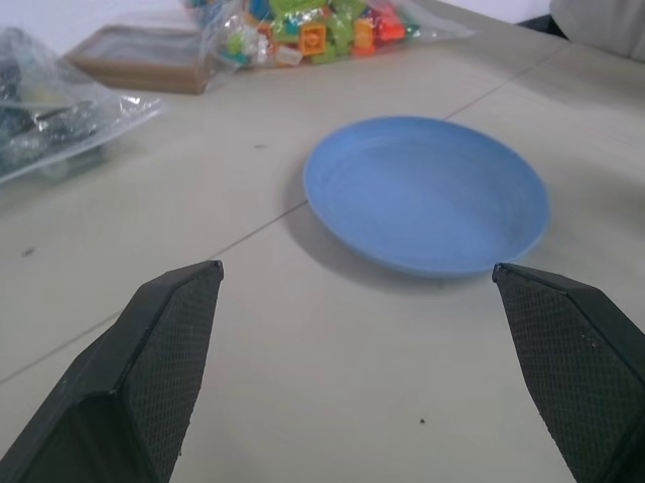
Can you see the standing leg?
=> No.
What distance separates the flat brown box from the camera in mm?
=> 464
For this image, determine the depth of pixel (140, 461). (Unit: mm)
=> 62
